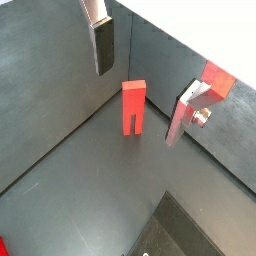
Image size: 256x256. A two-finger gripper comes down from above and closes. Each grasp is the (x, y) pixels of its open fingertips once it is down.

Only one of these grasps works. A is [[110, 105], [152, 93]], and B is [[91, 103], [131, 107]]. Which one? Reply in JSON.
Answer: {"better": "A", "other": "finger_hits_object"}

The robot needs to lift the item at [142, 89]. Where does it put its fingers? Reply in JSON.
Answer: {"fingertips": [[112, 102], [153, 103]]}

